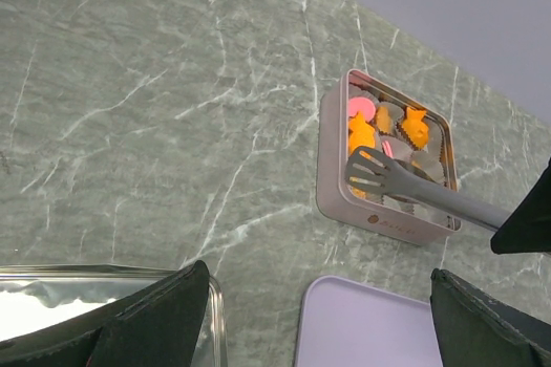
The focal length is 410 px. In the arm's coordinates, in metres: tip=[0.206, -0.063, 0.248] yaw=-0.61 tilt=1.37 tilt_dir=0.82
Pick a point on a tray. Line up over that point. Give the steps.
Tray: at (40, 297)
Where the gripper would land: (157, 353)
Error right in the picture ≈ -0.088 m
Error up in the picture ≈ 0.030 m
Picture right, in the arm's axes = (cos(yaw), sin(yaw)) = (cos(-0.61), sin(-0.61)) = (0.820, -0.573)
Picture up, in the arm's axes = (-sin(yaw), cos(yaw)) = (0.573, 0.820)
Move = error right · picture right + error up · picture up = -0.088 · (0.820, -0.573) + 0.030 · (0.573, 0.820) = (-0.055, 0.075) m
Target = tip + move = (0.206, -0.063) + (-0.055, 0.075) = (0.151, 0.012) m
Distance to move = √((-0.055)² + 0.075²) = 0.093 m
Already lined up (within 0.02 m)? 0.093 ≥ 0.02, so no
